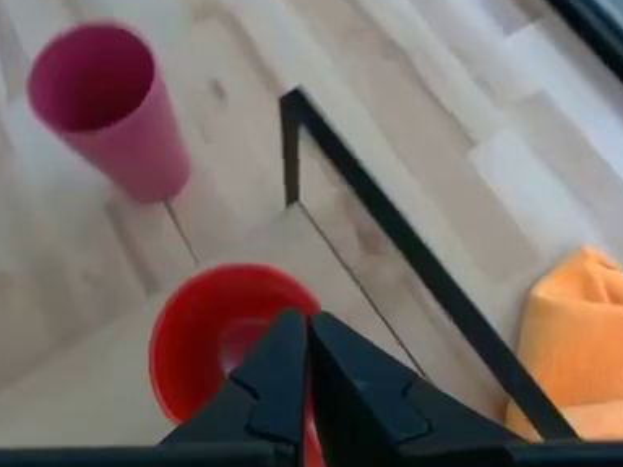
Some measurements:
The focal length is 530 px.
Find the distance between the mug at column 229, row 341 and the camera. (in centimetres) 32.7 cm
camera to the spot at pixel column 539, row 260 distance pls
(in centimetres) 39.5 cm
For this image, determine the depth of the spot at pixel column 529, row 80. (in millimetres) 441 mm
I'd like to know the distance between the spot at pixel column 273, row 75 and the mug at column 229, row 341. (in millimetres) 231 mm
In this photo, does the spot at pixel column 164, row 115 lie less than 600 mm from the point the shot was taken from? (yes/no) Yes
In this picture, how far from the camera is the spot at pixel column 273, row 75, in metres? 0.442 m
